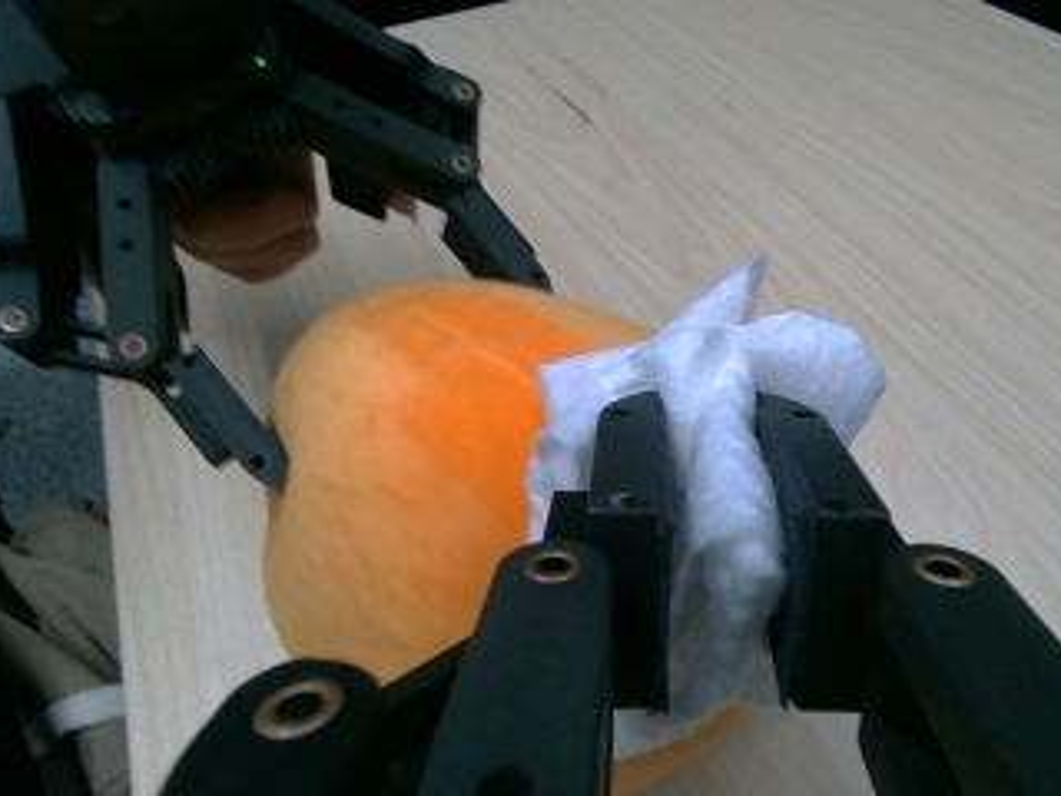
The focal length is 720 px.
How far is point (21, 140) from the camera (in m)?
0.158
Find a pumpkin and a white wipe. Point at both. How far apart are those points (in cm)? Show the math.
Pumpkin: pixel (406, 402), depth ≈ 13.0 cm
White wipe: pixel (790, 356), depth ≈ 11.6 cm
Gap across the image ≈ 6.7 cm
Depth gap = 13.0 − 11.6 = 1.4 cm
Distance = √(gap across the image² + depth gap²) = √(6.7² + 1.4²) = 6.8 cm
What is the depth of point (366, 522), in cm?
13.3
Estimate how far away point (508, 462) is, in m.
0.116
